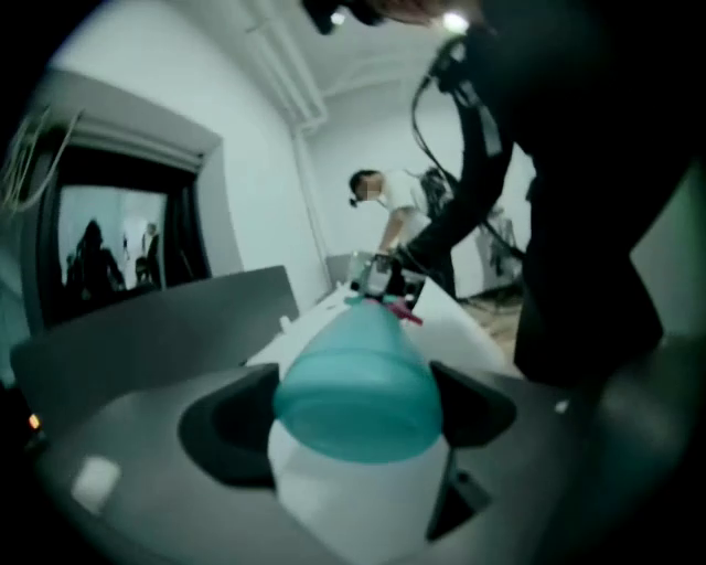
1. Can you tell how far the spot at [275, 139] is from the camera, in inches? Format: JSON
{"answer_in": 43.9}
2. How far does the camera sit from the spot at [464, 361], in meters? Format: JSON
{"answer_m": 0.222}
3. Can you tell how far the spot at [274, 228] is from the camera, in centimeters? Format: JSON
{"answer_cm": 96.1}
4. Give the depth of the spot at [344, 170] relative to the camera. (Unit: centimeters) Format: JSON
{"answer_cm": 170.5}
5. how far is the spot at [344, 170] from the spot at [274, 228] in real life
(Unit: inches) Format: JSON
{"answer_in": 50.4}
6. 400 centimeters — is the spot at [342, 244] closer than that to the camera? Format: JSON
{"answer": true}
